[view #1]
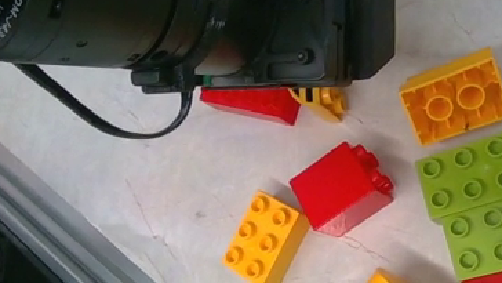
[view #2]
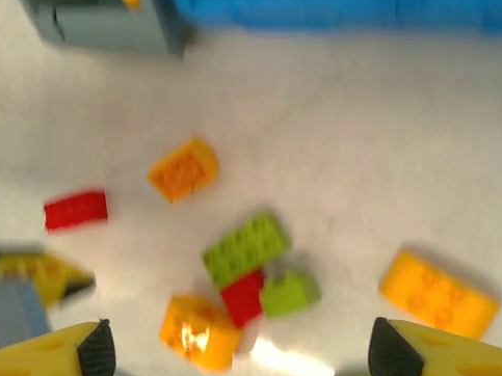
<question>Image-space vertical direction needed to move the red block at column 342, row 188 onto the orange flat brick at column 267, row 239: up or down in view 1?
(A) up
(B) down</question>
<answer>B</answer>
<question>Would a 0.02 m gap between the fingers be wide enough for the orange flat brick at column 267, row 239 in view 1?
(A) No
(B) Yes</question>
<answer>A</answer>
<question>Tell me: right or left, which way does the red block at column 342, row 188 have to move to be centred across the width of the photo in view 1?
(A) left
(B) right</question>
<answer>A</answer>
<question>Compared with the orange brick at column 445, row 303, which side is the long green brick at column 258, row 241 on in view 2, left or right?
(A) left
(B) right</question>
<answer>A</answer>
